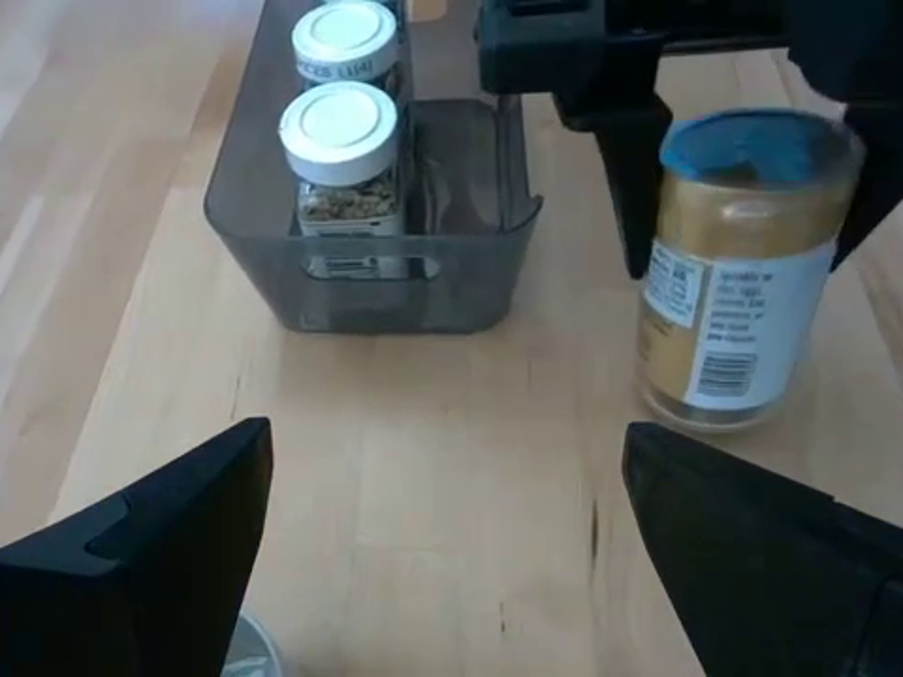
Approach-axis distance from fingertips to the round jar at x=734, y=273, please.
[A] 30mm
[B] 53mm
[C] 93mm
C
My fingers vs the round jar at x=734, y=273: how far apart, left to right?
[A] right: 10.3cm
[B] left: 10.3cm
A
